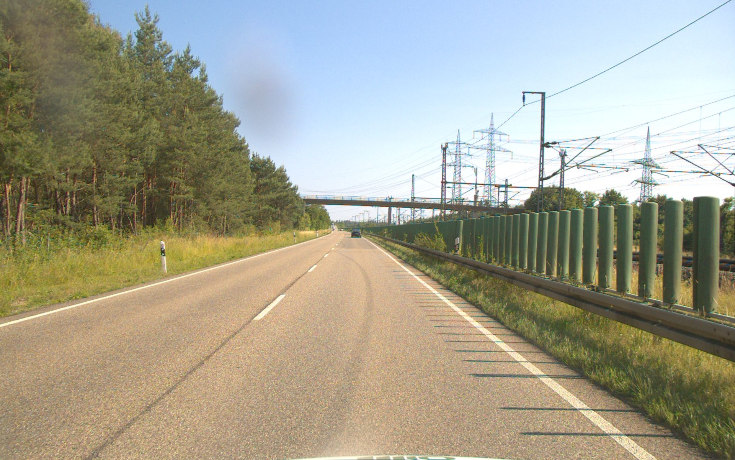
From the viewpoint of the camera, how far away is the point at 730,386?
5.72m

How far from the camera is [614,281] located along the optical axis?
371 inches

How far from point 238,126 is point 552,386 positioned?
45565mm

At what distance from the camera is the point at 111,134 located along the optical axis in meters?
28.3

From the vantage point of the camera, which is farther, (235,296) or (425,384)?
(235,296)

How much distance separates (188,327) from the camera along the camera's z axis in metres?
9.69

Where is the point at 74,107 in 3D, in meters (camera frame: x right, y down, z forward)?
(-9.86, -3.74, 20.34)

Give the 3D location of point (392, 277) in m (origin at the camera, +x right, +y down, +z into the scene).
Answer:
(0.61, 1.59, 20.23)

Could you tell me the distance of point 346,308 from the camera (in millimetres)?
12174

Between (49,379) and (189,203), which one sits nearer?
(49,379)

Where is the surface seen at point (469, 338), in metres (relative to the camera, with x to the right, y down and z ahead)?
(1.40, 1.54, 8.96)

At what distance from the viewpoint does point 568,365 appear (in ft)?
23.9

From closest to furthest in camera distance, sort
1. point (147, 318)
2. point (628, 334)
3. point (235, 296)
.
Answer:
1. point (628, 334)
2. point (147, 318)
3. point (235, 296)

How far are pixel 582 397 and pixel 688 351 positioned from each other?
6.33 feet

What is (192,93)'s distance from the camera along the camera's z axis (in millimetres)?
43762

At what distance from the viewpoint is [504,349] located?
26.6 feet

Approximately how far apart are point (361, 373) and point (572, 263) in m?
5.65

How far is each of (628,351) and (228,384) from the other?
4636 mm

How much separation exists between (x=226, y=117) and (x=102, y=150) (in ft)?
64.9

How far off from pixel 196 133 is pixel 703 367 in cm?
3774

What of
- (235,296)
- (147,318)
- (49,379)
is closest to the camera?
(49,379)

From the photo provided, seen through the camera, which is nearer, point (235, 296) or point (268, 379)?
point (268, 379)

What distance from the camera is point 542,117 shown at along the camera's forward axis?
43.3 metres
